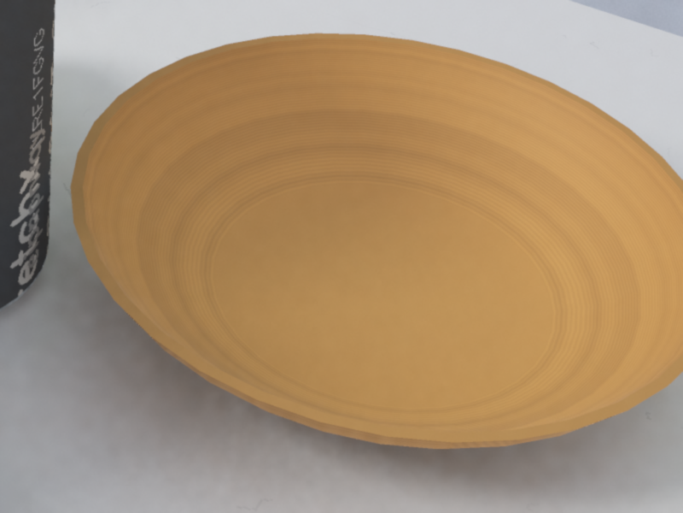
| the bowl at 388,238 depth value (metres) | 0.413 |
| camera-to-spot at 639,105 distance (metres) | 0.496 |
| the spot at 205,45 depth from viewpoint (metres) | 0.486 |
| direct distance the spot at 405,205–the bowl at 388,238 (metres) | 0.017 |
